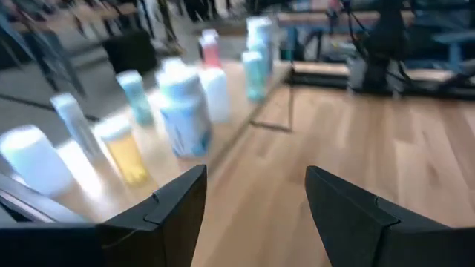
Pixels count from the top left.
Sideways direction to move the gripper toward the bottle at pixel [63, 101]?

left

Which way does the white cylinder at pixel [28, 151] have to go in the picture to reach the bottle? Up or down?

up

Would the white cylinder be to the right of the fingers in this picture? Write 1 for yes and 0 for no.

0

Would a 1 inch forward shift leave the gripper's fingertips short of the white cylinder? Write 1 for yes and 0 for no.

1

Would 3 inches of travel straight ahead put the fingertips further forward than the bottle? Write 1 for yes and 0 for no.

0

